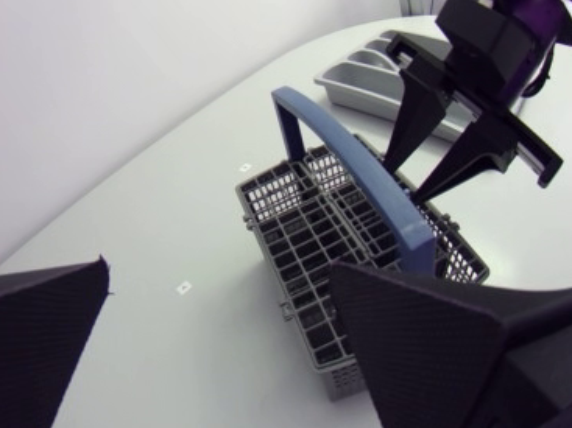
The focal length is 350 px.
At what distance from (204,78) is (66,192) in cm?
41.0

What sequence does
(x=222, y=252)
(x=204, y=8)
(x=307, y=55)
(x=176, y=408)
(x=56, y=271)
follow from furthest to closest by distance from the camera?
1. (x=307, y=55)
2. (x=204, y=8)
3. (x=222, y=252)
4. (x=176, y=408)
5. (x=56, y=271)

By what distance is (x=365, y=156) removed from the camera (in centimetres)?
20.2

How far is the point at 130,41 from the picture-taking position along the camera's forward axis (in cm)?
59.8

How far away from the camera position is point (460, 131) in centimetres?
45.5

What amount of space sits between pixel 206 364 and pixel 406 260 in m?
0.273

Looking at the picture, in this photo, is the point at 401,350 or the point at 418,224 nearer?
the point at 401,350

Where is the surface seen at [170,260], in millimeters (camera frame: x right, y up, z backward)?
(-160, -68, -476)

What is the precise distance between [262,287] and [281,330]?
0.065 m

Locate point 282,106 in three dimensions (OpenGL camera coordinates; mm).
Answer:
(-1, 96, -309)

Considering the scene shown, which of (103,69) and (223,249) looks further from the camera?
(103,69)

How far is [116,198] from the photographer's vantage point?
1.997ft

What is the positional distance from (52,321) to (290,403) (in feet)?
0.997

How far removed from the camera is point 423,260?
0.175 metres

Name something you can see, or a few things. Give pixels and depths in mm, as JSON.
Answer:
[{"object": "basket", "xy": [318, 260], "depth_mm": 288}, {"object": "organizer", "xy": [365, 73], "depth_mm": 622}]

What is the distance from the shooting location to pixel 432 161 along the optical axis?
19.22 inches

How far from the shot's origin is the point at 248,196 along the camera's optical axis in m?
0.358

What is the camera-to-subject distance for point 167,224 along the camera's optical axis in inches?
20.83
